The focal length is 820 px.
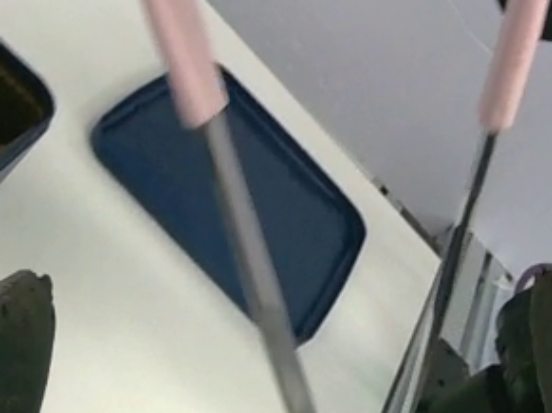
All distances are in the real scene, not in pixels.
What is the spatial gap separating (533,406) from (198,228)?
0.730 ft

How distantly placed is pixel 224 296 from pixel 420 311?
21.4 cm

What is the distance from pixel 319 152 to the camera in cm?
69.1

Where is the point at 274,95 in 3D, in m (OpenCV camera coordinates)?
(-0.001, -0.094, 0.692)

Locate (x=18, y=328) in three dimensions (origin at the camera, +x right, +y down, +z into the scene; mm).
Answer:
(-41, 19, 131)

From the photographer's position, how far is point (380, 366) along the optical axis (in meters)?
0.558

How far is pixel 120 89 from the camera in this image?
54.0 centimetres

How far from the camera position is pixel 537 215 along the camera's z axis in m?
0.779

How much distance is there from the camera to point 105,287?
42.8cm

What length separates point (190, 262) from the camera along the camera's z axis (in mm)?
488

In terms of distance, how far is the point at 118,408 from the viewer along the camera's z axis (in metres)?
0.389

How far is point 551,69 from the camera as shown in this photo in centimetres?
72.1

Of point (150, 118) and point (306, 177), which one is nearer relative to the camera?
point (150, 118)

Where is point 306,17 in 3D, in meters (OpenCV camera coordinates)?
(0.029, -0.180, 0.778)

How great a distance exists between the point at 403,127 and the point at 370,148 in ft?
0.130

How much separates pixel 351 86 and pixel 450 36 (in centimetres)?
10.6

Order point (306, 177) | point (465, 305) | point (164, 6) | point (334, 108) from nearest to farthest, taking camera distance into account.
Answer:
1. point (164, 6)
2. point (306, 177)
3. point (465, 305)
4. point (334, 108)

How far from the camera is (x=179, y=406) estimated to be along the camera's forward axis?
41.6 centimetres

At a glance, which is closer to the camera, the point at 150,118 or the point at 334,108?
the point at 150,118

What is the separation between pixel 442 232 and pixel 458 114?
122 millimetres

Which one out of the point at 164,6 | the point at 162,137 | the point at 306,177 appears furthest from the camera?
the point at 306,177

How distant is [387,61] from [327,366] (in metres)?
0.352

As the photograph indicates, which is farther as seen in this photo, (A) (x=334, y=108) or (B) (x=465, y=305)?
(A) (x=334, y=108)
